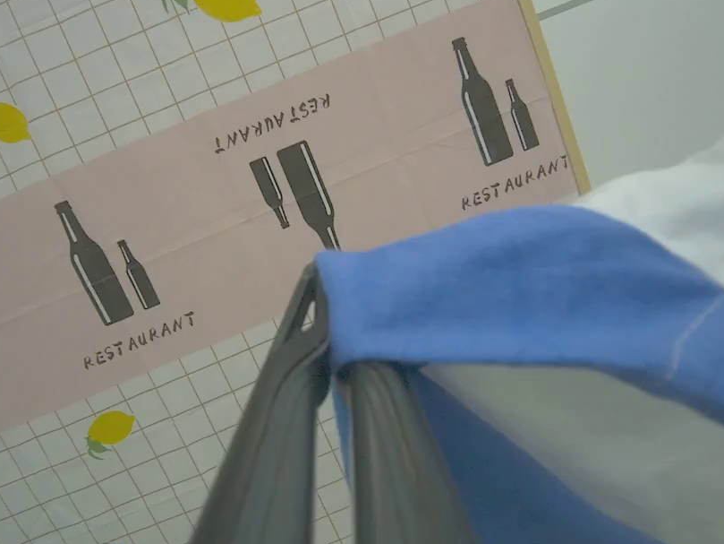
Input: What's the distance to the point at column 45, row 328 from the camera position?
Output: 58.0 centimeters
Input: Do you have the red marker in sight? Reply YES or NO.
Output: NO
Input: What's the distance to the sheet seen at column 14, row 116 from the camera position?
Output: 52.2 centimeters
